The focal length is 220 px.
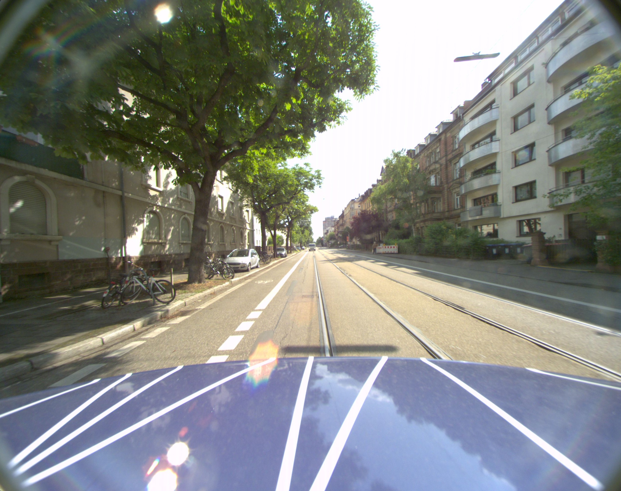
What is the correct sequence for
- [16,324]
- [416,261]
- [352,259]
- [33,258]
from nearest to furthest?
[16,324], [33,258], [416,261], [352,259]

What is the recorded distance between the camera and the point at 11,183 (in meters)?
6.41

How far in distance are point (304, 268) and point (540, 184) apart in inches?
725

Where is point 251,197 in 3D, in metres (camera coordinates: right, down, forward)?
(-5.99, -5.01, 21.72)

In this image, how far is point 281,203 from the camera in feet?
70.9

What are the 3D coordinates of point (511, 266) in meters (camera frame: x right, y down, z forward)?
(11.26, 1.05, 12.28)

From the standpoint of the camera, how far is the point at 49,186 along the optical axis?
7.36m

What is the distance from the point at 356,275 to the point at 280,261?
14.4 m

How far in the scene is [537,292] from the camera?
269 inches

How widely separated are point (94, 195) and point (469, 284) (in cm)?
1532

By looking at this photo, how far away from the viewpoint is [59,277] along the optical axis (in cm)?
754

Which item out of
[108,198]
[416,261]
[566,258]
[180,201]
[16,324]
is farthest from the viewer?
[416,261]

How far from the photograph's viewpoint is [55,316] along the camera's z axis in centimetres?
539

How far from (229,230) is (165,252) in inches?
404

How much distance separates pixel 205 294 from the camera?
7682 mm

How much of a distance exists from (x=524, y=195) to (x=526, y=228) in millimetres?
2781

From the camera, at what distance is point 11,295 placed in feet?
20.8

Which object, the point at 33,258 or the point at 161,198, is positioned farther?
the point at 161,198

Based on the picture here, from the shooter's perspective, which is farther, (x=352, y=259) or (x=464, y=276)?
(x=352, y=259)

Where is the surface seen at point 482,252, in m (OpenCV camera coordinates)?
(12.28, 0.32, 15.63)

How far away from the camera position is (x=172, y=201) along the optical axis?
13810 millimetres

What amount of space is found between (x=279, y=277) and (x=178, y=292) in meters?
5.20

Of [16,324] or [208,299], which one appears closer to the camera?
[16,324]
